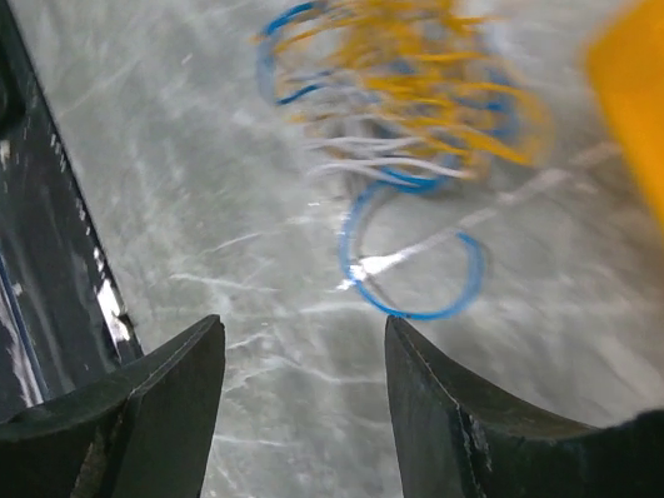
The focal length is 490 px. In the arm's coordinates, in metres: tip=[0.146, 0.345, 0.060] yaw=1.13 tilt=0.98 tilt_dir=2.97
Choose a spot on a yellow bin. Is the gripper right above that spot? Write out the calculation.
Yellow bin: pixel (649, 66)
Where the gripper would land: (350, 321)
Offset right in the picture ≈ 0.093 m
Offset up in the picture ≈ 0.067 m
Picture right, in the arm's axes = (cos(yaw), sin(yaw)) = (cos(1.13), sin(1.13)) = (0.427, 0.904)
Picture up, in the arm's axes = (-sin(yaw), cos(yaw)) = (-0.904, 0.427)
Move = offset right · picture right + offset up · picture up = 0.093 · (0.427, 0.904) + 0.067 · (-0.904, 0.427) = (-0.021, 0.113) m
Goal = tip + move = (0.146, 0.345) + (-0.021, 0.113) = (0.125, 0.458) m
Length of the move = √((-0.021)² + 0.113²) = 0.115 m
Lined up (within 0.02 m)? 0.115 ≥ 0.02, so no
